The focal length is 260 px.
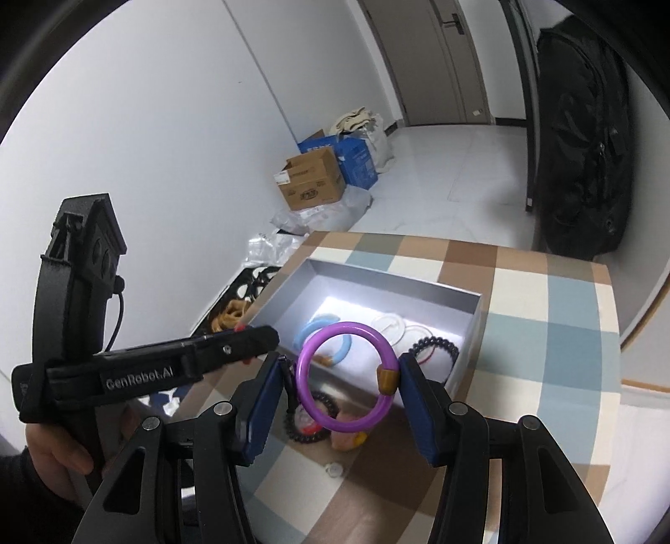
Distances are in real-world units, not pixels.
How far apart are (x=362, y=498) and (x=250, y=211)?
1.129 metres

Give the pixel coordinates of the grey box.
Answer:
(469, 330)

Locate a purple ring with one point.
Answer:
(345, 378)

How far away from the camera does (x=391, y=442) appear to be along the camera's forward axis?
17.0 cm

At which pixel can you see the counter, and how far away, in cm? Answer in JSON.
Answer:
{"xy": [544, 343], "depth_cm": 16.8}

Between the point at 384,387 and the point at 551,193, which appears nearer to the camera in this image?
the point at 384,387

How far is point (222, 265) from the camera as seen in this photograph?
1.005m

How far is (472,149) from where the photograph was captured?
1329 mm

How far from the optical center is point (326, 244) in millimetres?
372

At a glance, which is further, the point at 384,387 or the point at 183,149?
the point at 183,149

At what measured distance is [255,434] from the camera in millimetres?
67

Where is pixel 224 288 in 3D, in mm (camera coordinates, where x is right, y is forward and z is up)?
(-505, 1032, 12)

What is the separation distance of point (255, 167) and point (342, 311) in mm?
1022

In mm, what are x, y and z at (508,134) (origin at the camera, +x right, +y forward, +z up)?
(1245, 1363, 1166)

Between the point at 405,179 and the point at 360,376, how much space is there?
51.21 inches

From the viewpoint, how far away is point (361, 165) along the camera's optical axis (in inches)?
47.69

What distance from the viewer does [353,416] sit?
0.627 ft

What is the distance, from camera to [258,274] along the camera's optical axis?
103.5 cm

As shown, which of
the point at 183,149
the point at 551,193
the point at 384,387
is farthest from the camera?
the point at 183,149

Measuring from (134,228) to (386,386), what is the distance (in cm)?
96.9
